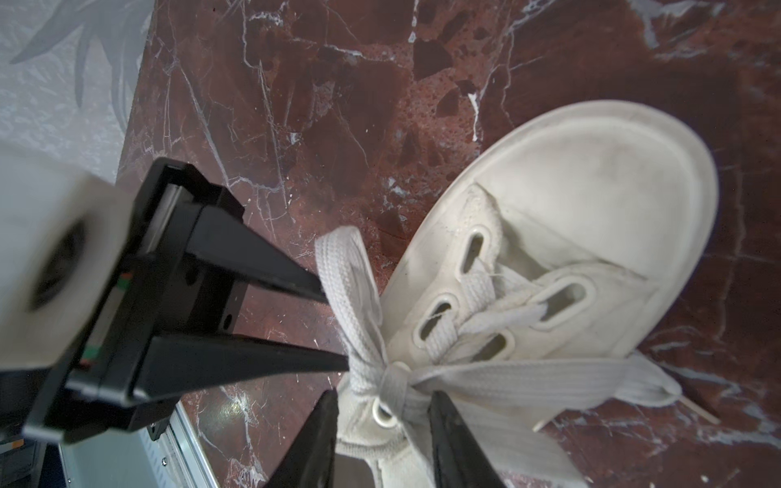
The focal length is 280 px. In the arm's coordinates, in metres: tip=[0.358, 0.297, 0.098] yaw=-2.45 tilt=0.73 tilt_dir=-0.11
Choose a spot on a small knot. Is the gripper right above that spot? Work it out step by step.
Small knot: pixel (394, 383)
Where the gripper would land: (389, 392)
Offset right in the image ≈ 0.001 m
Offset up in the image ≈ 0.003 m
Image right, in the arm's axes = (cos(yaw), sin(yaw)) = (cos(-2.45), sin(-2.45)) = (-0.770, -0.638)
Image up, in the arm's axes = (-sin(yaw), cos(yaw)) = (0.638, -0.770)
Move = offset right * image right + offset up * image up = 0.001 * (-0.770, -0.638) + 0.003 * (0.638, -0.770) = (0.001, -0.003) m
New position = tip + move = (0.358, 0.297) + (0.001, -0.003) = (0.359, 0.294) m
Distance to move = sqrt(0.001^2 + (-0.003)^2) = 0.003 m
Lined up (within 0.02 m)? 0.003 < 0.02, so yes
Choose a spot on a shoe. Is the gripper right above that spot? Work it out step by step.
Shoe: pixel (546, 265)
Where the gripper would land: (389, 392)
Offset right in the image ≈ 0.049 m
Offset up in the image ≈ 0.044 m
Image right, in the arm's axes = (cos(yaw), sin(yaw)) = (cos(-2.45), sin(-2.45)) = (-0.770, -0.638)
Image up, in the arm's axes = (-sin(yaw), cos(yaw)) = (0.638, -0.770)
Move = offset right * image right + offset up * image up = 0.049 * (-0.770, -0.638) + 0.044 * (0.638, -0.770) = (-0.010, -0.065) m
New position = tip + move = (0.358, 0.297) + (-0.010, -0.065) = (0.348, 0.232) m
Distance to move = sqrt((-0.010)^2 + (-0.065)^2) = 0.066 m
Lined up (within 0.02 m)? 0.066 >= 0.02, so no
